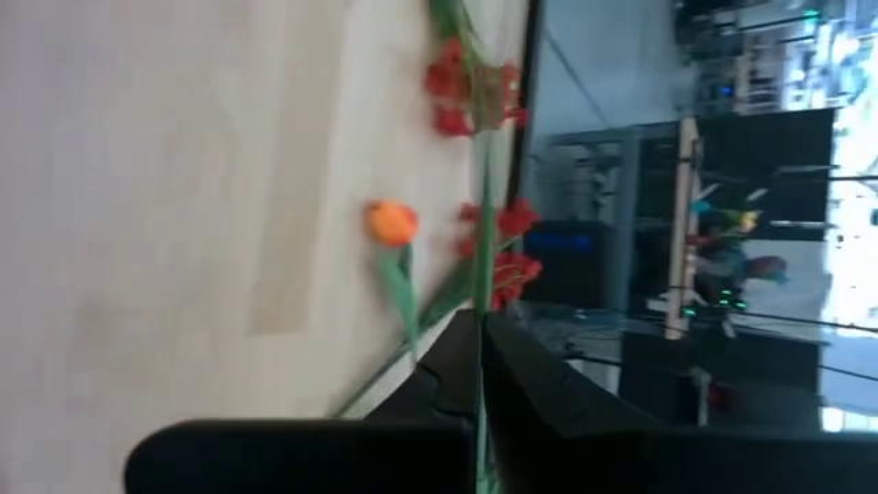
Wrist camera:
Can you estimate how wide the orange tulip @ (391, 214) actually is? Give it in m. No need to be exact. 0.04 m.
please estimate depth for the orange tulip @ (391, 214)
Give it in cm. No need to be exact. 37 cm.
